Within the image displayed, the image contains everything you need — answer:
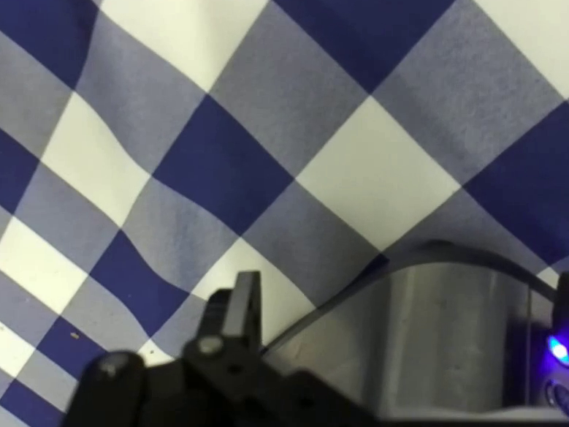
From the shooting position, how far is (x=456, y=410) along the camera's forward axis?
0.421 ft

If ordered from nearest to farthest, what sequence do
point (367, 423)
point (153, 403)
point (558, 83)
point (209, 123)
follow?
point (367, 423) < point (153, 403) < point (558, 83) < point (209, 123)

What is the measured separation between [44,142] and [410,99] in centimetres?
15.7

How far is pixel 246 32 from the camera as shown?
18.5cm

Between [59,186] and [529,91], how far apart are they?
0.20 m

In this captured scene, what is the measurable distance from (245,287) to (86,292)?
0.17 m

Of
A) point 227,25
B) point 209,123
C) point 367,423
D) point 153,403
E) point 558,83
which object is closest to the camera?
point 367,423

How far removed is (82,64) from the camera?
0.21 m

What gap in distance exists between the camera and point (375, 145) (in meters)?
0.19

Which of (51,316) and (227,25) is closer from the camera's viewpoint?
(227,25)

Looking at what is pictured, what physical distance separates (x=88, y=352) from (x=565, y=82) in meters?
0.27

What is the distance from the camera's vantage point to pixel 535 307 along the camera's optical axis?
164 mm

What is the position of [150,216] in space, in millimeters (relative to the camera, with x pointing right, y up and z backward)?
(-59, -1, -240)

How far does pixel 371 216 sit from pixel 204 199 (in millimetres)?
70

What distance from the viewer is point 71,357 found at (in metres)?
0.32

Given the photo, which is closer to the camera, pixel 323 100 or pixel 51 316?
pixel 323 100

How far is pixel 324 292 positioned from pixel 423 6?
0.394ft

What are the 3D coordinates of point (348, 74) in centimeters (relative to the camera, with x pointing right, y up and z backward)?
(2.1, 4.6, -18.1)

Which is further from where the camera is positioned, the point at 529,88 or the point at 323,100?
the point at 323,100

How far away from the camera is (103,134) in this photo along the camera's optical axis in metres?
0.23

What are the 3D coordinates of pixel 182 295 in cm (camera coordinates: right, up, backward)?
(-4.9, -3.9, -25.9)

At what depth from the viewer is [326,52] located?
0.18 metres

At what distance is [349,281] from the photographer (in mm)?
224
